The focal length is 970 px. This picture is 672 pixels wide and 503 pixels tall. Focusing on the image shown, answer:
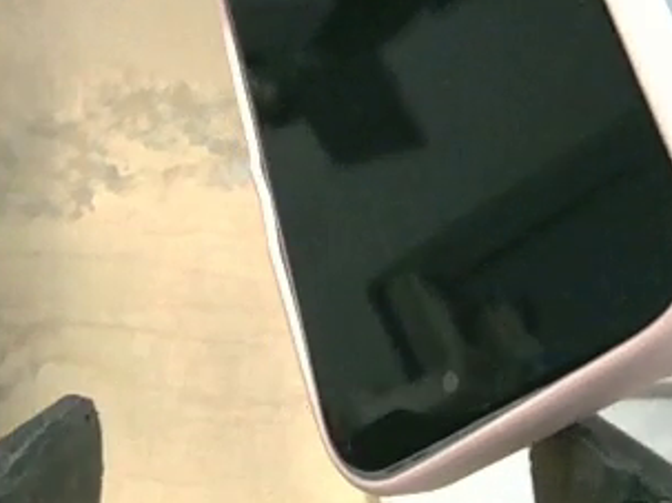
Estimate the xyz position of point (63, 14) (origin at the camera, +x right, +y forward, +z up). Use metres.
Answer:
(-0.178, 0.636, 0.154)

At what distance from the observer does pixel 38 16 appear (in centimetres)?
63.4

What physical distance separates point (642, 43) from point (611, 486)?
0.166 feet

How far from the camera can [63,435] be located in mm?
125

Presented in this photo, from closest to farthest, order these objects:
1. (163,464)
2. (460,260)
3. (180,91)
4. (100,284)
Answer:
(460,260) → (163,464) → (100,284) → (180,91)

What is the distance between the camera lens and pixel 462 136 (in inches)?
5.17

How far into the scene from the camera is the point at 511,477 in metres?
0.404

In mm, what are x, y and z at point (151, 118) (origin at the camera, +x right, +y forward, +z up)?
(-107, 564, 77)

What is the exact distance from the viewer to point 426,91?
0.138m

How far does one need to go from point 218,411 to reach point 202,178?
152mm

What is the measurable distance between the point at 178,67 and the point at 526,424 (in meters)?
0.509

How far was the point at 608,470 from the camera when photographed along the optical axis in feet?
0.363

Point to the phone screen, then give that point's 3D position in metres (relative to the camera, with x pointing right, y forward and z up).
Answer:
(455, 145), at (0.016, 0.132, 0.014)

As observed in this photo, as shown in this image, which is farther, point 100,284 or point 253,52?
point 100,284

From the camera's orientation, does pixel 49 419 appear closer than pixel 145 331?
Yes

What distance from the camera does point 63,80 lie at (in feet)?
1.930

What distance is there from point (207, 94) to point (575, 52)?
0.478 metres

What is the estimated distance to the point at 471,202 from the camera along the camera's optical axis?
12.9 cm
